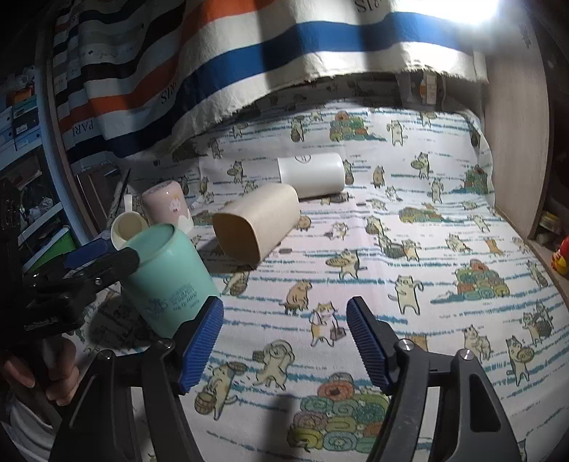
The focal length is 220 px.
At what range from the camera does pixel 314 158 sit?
0.37 meters

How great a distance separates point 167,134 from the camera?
41.7 centimetres

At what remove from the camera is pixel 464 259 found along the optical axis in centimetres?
20.6

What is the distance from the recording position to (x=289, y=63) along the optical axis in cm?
31.3

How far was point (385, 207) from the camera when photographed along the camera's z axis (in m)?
0.34

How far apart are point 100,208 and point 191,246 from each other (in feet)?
4.96

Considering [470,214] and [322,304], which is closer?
[322,304]

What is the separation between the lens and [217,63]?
0.29 meters

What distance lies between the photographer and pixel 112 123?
409 millimetres

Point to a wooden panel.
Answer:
(515,141)

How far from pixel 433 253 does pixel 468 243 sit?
2.62 inches

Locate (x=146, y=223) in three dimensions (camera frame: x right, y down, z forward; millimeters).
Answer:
(-245, -16, 344)

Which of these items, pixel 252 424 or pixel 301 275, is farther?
pixel 301 275

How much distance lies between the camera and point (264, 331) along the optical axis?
183mm

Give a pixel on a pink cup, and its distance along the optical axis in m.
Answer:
[169,207], 0.338 m

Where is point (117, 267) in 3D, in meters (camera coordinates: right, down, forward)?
(-0.113, 0.023, 0.119)

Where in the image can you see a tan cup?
(256, 221)

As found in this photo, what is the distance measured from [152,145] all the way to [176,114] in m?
0.13

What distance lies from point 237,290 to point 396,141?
0.38 m

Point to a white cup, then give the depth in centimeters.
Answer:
[311, 174], 36.2 centimeters

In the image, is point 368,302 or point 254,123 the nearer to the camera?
point 368,302
